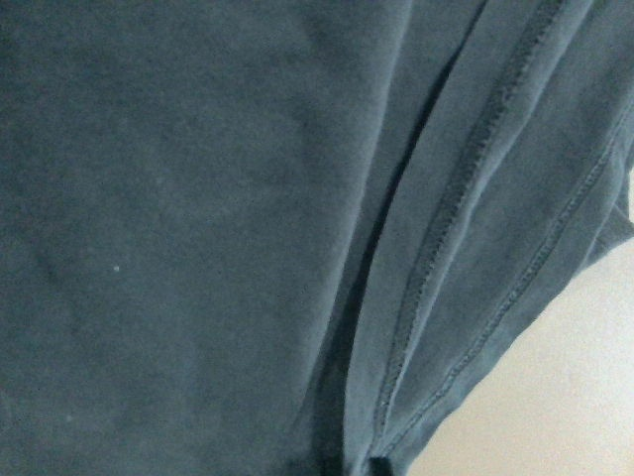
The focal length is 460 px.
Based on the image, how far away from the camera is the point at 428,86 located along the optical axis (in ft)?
0.49

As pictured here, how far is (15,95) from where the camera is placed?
112 mm

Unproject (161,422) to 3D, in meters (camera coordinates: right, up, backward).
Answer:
(-0.047, -0.056, -0.137)

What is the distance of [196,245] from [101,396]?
5.0cm

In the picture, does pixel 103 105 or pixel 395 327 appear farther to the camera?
pixel 395 327

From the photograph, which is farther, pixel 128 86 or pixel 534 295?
pixel 534 295

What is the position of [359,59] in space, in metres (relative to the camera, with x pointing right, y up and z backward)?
(0.011, 0.049, -0.127)

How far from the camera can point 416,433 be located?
176 mm

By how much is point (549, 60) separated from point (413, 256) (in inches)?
3.24

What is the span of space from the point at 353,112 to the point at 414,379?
0.10m

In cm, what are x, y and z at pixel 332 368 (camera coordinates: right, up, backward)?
(0.5, -4.5, -15.5)

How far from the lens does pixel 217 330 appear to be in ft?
0.46

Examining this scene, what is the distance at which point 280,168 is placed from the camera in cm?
13.3

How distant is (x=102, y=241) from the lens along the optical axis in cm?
12.6

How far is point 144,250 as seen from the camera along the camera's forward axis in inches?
5.08

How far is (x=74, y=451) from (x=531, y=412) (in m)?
0.19

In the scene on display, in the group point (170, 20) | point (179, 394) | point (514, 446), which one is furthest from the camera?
point (514, 446)

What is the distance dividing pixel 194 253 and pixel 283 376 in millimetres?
49

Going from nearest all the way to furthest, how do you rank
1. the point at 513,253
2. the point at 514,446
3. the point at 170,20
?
the point at 170,20, the point at 513,253, the point at 514,446

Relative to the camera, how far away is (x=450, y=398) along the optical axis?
17.9 centimetres

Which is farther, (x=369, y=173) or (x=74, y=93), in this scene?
(x=369, y=173)

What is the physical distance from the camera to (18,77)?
0.363 ft

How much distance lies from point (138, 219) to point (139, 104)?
0.03 metres
